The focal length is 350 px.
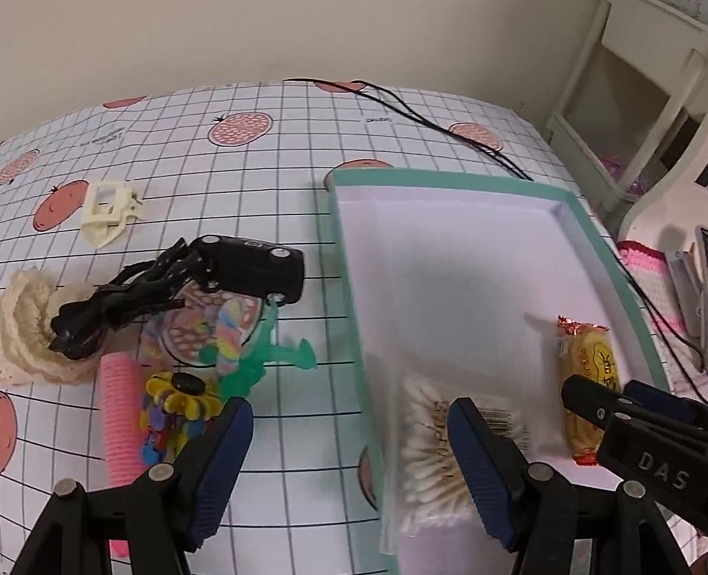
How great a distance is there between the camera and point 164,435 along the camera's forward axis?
12.3cm

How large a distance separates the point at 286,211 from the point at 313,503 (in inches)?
7.60

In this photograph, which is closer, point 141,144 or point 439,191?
point 439,191

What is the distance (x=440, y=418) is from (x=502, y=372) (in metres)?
0.07

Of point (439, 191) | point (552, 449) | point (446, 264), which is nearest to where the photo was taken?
point (552, 449)

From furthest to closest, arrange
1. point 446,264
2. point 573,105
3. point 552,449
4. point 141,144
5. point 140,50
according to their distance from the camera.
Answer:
point 573,105 > point 140,50 > point 141,144 > point 446,264 > point 552,449

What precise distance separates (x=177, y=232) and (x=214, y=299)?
0.07 meters

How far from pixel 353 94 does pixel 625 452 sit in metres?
0.42

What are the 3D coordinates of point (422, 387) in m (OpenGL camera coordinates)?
(0.032, -0.046, -0.156)

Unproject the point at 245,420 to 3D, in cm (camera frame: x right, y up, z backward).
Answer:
(-3.3, -4.0, -9.7)

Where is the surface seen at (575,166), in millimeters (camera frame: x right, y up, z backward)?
(331, 187, -426)

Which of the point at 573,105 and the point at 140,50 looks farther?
the point at 573,105

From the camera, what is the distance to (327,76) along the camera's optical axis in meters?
0.42

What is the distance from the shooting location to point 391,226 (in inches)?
9.71

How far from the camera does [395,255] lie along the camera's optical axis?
0.23 m

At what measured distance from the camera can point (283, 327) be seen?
197 millimetres

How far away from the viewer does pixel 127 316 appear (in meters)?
0.16

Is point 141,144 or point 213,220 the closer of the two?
point 213,220

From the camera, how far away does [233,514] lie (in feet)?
0.45

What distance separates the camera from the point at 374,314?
206mm

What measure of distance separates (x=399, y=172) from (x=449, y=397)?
0.16 metres

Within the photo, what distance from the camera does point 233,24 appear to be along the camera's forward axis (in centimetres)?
33.3

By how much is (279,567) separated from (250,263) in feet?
0.52
